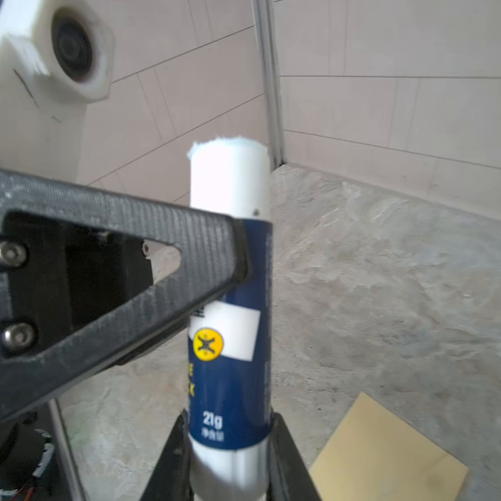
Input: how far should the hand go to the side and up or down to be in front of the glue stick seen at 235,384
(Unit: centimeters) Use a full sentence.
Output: You point straight at the glue stick seen at 235,384 after moving 0.2 cm to the right and 2.8 cm up.
